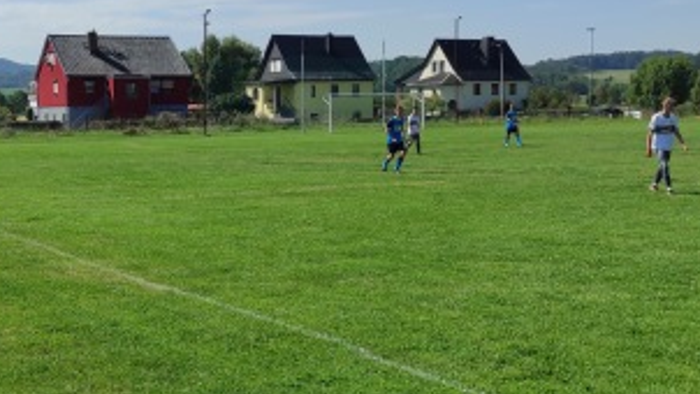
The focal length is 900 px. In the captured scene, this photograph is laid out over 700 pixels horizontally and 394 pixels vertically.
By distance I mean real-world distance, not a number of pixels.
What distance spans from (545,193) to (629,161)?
10.6 metres

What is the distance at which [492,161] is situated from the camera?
2880cm

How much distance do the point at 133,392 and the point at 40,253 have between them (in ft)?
19.8

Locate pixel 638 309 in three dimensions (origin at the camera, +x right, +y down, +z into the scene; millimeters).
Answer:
(2599, 1017, 8558)

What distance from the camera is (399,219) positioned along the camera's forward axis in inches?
586

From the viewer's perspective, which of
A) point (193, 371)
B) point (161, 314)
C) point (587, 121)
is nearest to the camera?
point (193, 371)

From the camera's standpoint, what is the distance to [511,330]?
7.76 metres

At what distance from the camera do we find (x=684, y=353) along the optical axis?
7165mm

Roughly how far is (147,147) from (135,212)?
83.9ft

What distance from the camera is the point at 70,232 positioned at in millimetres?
13312

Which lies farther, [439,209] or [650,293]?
[439,209]

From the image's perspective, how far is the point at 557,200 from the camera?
1745 centimetres

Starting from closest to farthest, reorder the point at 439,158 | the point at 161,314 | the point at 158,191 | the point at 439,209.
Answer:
the point at 161,314, the point at 439,209, the point at 158,191, the point at 439,158

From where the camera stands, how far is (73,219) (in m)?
14.9

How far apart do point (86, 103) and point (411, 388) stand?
7307 cm

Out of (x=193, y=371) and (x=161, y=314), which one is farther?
(x=161, y=314)

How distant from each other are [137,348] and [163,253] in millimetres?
4458

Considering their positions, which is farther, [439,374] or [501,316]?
[501,316]

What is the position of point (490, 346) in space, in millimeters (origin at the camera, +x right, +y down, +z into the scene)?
(1081, 1166, 7237)

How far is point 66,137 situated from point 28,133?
19.0 ft

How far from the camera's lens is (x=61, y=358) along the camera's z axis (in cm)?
682

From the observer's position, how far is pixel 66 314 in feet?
27.0

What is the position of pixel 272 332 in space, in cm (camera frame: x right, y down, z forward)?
(-66, 114, 761)
